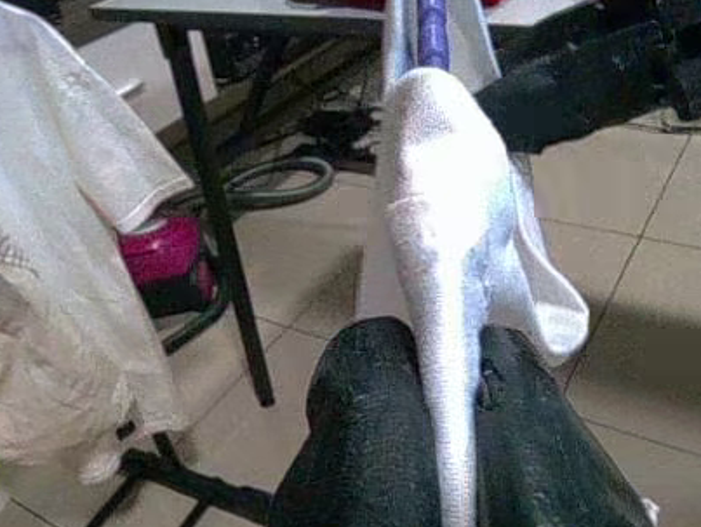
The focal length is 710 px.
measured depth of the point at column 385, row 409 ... 6.7 centimetres
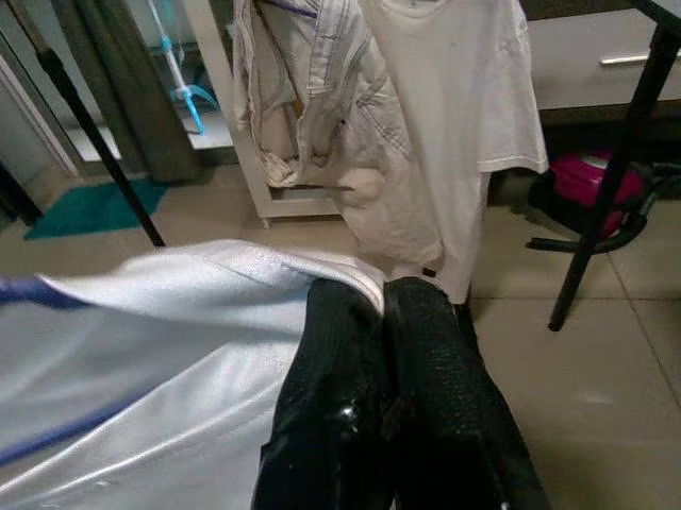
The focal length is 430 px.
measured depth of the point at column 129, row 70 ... 123.7 centimetres
